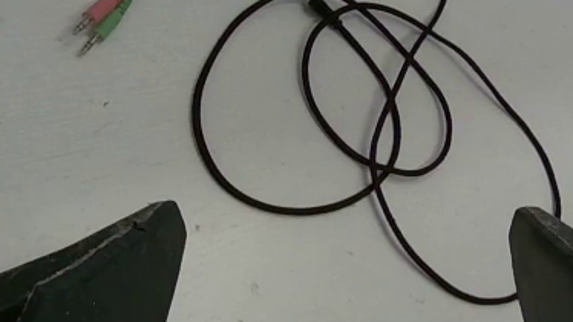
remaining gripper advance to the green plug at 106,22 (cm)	18.3
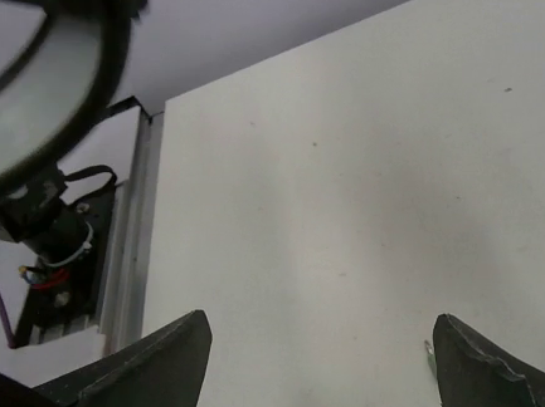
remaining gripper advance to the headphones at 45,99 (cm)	5.0
